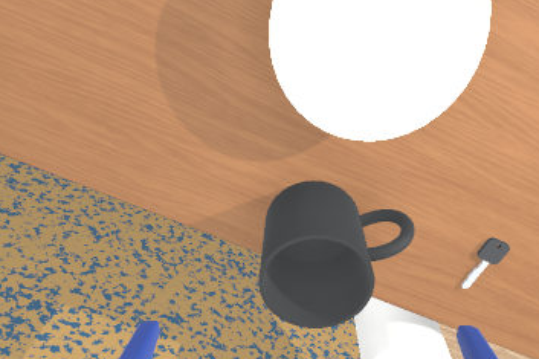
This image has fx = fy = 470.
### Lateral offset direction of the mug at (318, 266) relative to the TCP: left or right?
From what I can see, right.

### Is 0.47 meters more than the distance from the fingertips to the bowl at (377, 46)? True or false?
True.

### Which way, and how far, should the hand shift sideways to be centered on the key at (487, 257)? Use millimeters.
168 millimeters to the right, more or less.

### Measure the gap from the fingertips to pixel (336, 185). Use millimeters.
Estimated at 276 millimeters.

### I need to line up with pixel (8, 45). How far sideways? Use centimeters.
Roughly 20.8 centimeters to the left.

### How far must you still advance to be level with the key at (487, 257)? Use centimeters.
Looks like 25.9 centimeters.

